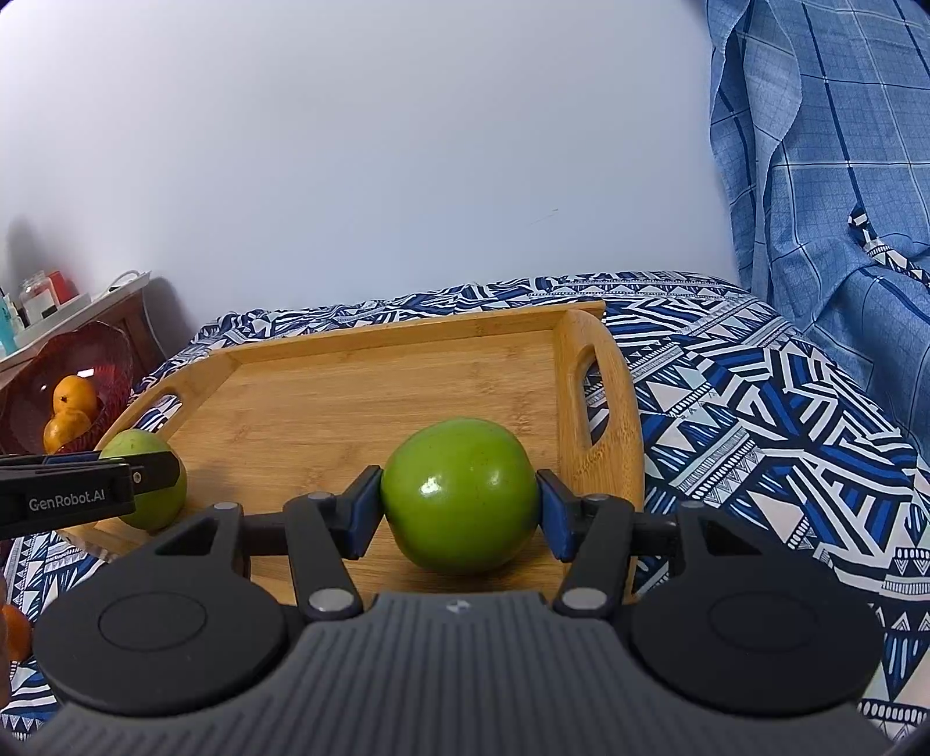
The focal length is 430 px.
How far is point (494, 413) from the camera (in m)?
0.249
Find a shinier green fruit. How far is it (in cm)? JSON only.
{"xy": [460, 495], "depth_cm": 11.1}
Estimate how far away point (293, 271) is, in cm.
62.7
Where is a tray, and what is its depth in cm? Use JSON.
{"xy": [407, 338], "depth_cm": 35.3}
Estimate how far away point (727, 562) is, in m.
0.058
